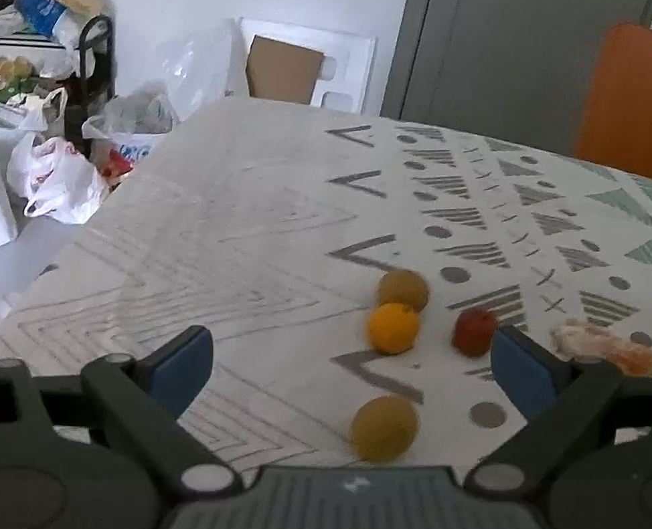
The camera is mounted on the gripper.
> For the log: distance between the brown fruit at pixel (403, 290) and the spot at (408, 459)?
~0.090 metres
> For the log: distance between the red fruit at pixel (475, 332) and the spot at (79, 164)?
~1.329 metres
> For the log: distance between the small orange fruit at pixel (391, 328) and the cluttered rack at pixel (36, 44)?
~1.739 metres
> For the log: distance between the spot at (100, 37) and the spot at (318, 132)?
~1.462 metres
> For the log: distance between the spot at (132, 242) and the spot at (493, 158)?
~0.329 metres
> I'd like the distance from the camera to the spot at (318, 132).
~0.428 metres
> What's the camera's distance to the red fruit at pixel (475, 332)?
~0.245 metres
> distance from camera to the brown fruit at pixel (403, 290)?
~0.255 metres
